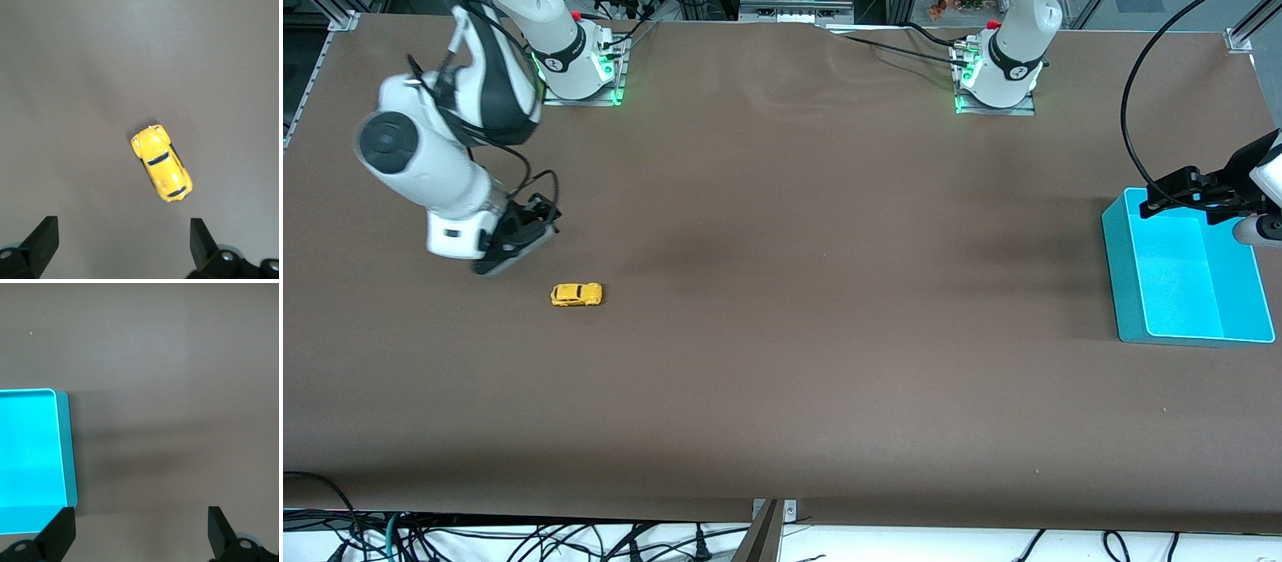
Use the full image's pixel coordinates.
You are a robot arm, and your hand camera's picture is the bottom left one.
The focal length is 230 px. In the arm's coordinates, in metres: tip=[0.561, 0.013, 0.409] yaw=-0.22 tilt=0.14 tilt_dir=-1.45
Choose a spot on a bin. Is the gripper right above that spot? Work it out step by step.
Bin: at (64, 451)
Where the gripper would land: (144, 414)
Offset right in the image ≈ -0.177 m
Offset up in the image ≈ -0.062 m
Image right, in the arm's axes = (cos(yaw), sin(yaw)) = (cos(-0.22), sin(-0.22)) = (0.976, -0.218)
Image up, in the arm's axes = (-sin(yaw), cos(yaw)) = (0.218, 0.976)
Move = offset right × image right + offset up × image up = -0.177 × (0.976, -0.218) + (-0.062) × (0.218, 0.976) = (-0.186, -0.022) m
Target = tip + move = (0.561, 0.013) + (-0.186, -0.022) = (0.375, -0.009) m
Length of the move = √((-0.186)² + (-0.022)²) = 0.187 m
Lined up (within 0.02 m)? 0.187 ≥ 0.02, so no
